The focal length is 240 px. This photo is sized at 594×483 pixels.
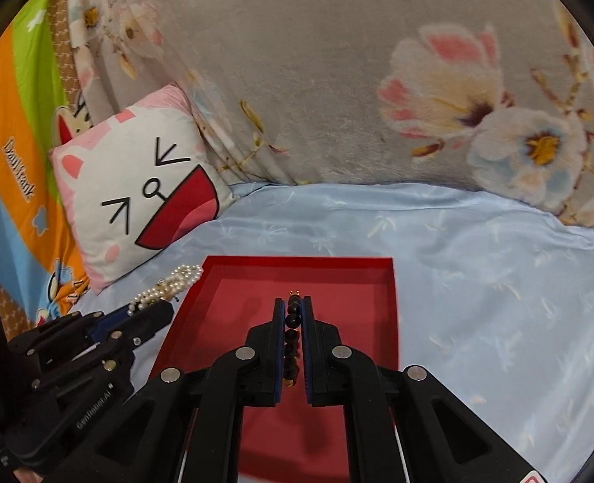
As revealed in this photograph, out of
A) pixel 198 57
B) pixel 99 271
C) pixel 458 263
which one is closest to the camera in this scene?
pixel 458 263

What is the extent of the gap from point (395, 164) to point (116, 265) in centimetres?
53.3

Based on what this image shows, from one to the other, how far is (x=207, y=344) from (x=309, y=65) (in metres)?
0.394

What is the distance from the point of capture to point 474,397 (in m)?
0.159

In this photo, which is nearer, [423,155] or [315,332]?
[315,332]

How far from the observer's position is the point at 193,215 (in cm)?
42.6

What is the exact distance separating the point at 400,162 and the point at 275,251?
9.55 inches

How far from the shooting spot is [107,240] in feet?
1.141

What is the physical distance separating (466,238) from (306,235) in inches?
9.25

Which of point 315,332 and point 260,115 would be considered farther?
point 260,115

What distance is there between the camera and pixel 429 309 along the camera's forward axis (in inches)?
9.74

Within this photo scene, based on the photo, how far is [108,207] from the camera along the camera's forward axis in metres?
0.336

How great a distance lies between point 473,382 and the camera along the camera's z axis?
0.557 ft

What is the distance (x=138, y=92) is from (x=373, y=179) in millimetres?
576

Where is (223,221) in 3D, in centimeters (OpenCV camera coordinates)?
(-12.9, -3.5, 41.6)

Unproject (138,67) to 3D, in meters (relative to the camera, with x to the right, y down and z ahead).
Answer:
(-0.366, -0.409, 0.362)

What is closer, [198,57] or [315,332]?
[315,332]

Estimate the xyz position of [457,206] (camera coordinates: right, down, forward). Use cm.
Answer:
(24.6, -5.5, 31.1)

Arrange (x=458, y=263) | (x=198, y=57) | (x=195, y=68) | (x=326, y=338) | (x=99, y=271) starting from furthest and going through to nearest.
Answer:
(x=99, y=271) → (x=195, y=68) → (x=198, y=57) → (x=458, y=263) → (x=326, y=338)

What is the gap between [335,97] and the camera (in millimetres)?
302

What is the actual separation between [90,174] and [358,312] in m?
0.504

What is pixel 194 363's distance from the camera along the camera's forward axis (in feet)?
0.822

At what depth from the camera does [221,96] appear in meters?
0.367
